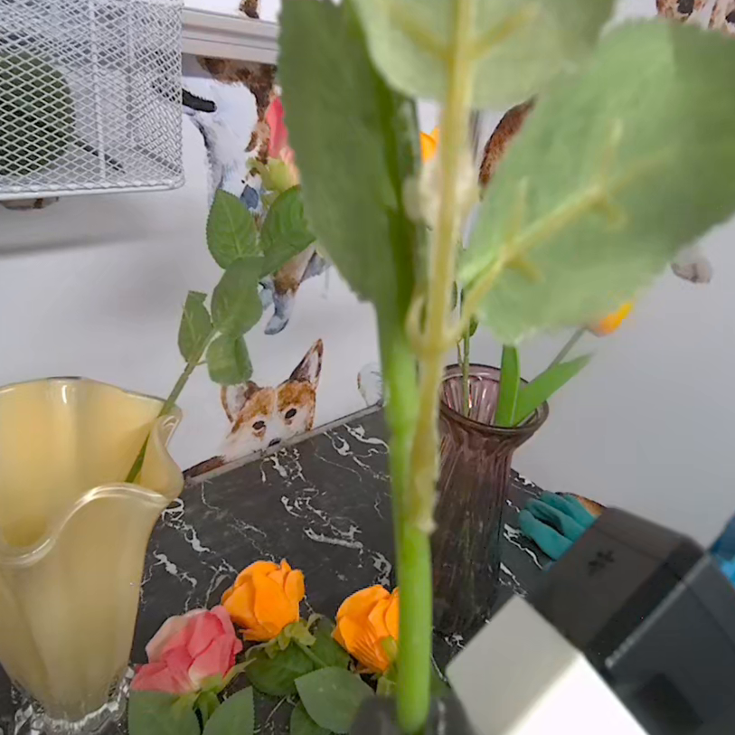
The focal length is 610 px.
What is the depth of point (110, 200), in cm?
50.8
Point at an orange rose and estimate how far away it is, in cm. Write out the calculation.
Pixel: (262, 599)
Edges: (246, 569), (287, 624)
Span in the image = √((287 − 246)² + (624 − 569)²) = 69 px
Real span ≈ 5.3 cm
Distance = focal length × real span ÷ span in the image = 610 × 5.3 ÷ 69 = 46.9 cm
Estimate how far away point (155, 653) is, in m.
0.45
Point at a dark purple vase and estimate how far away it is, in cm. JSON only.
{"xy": [478, 446], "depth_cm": 46.3}
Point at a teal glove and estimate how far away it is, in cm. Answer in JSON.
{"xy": [557, 517], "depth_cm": 67.9}
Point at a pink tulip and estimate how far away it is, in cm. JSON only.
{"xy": [195, 645], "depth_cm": 44.2}
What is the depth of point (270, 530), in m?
0.62
